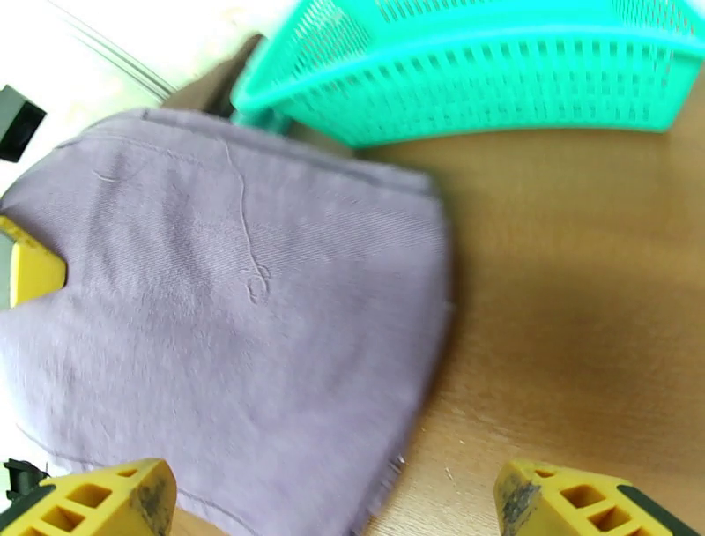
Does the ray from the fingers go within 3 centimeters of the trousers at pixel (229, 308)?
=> no
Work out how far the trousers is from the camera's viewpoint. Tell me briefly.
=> Somewhere near 19.2 centimeters.
